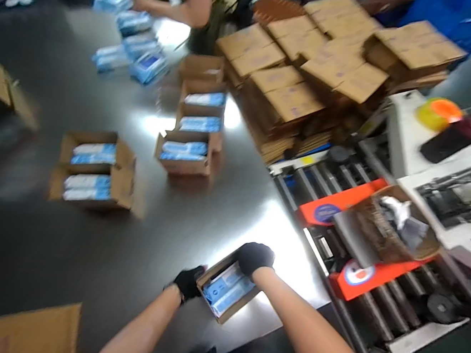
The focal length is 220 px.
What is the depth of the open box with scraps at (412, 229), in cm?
61.7
